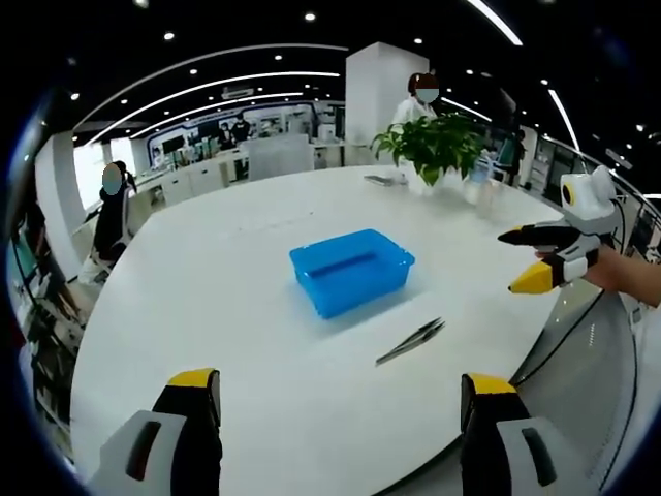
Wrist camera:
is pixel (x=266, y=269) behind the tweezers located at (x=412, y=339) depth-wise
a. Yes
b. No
a.
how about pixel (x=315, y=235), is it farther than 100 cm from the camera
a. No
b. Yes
a.
